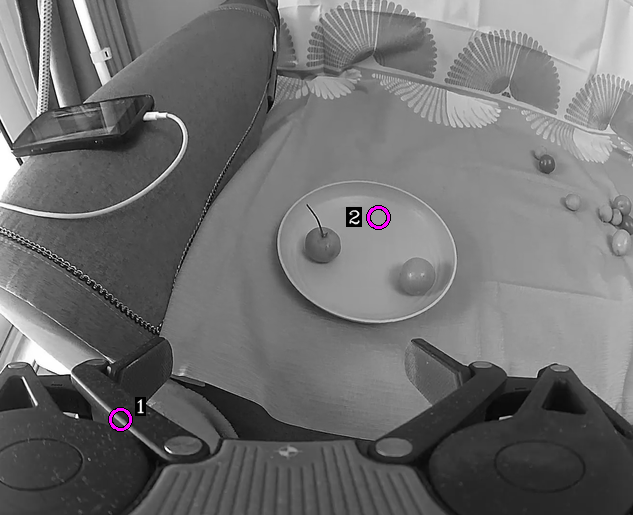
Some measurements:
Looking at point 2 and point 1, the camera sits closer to point 1.
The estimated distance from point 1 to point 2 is 38 centimeters.
